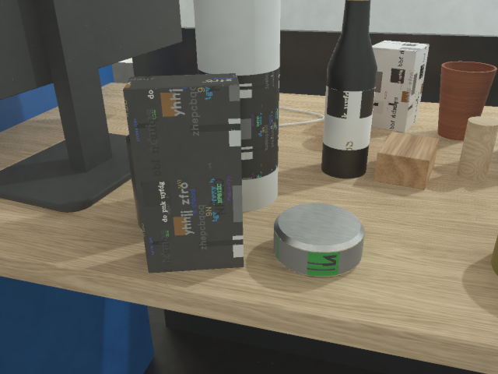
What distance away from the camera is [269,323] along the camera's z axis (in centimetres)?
39.3

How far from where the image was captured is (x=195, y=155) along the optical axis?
14.79 inches

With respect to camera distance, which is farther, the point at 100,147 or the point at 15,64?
the point at 100,147

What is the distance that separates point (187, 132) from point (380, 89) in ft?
1.543

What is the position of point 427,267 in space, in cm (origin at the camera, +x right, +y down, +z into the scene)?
(16.6, 7.5, 42.6)

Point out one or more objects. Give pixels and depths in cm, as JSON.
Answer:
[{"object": "box", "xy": [187, 169], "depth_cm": 38.1}, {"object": "block", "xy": [406, 160], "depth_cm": 55.9}]

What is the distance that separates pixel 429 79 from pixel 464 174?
48.7 centimetres

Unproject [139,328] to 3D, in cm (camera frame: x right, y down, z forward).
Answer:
(-32.5, 42.0, 136.4)

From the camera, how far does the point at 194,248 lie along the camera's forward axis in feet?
1.366

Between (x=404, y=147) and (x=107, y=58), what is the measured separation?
42.1 centimetres

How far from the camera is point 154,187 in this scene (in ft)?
1.264

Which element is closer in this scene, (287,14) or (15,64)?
(15,64)

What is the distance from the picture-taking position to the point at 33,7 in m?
0.516

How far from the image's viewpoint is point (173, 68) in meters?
1.168

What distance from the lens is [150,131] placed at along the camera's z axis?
0.363 m

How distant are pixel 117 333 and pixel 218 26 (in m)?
1.024

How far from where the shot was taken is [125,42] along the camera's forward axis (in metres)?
0.674

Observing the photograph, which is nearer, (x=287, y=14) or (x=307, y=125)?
(x=307, y=125)
